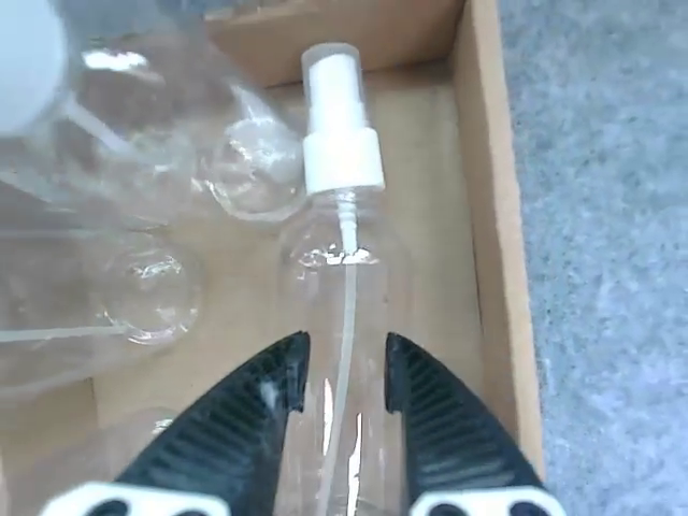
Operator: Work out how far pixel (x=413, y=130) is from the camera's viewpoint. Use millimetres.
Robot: 156 millimetres.
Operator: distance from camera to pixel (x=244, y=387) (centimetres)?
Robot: 10.5 centimetres.
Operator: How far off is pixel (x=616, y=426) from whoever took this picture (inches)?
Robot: 5.9 inches.
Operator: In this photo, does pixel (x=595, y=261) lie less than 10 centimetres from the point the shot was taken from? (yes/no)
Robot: No.
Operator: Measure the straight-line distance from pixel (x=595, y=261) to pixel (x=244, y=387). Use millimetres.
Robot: 112 millimetres.
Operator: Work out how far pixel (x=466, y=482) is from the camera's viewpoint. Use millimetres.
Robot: 81 millimetres.
